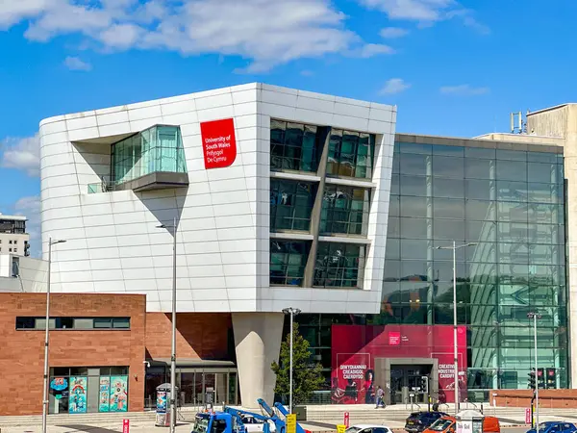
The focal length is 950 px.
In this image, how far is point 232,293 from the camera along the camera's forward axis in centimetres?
6569

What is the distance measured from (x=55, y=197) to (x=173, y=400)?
30919 millimetres

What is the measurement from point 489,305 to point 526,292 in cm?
377

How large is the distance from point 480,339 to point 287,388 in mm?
21798

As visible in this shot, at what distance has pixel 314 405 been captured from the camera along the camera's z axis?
236 ft

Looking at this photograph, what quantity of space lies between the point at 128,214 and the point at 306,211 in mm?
13156

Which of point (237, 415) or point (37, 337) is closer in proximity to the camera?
point (237, 415)

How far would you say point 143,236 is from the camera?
227 feet

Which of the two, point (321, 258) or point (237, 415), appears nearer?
point (237, 415)

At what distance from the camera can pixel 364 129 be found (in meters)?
69.1

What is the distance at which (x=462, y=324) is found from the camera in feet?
254

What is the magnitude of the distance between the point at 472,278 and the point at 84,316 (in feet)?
106

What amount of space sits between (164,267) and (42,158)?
15.3m

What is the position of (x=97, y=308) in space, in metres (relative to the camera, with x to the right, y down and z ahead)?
(-12.48, 6.01, 62.12)

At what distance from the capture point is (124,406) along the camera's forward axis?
62.2 m

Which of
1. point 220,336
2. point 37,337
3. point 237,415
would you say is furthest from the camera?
point 220,336

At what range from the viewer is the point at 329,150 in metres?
68.2

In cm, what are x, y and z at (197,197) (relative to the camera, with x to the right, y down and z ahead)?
(-633, -131, 6612)

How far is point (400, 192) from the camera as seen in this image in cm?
7594

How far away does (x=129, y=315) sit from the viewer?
62938 millimetres

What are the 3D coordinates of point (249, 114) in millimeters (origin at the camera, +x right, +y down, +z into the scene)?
(-2619, -6822, 63875)

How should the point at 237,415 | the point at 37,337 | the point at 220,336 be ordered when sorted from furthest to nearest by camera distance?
the point at 220,336 → the point at 37,337 → the point at 237,415
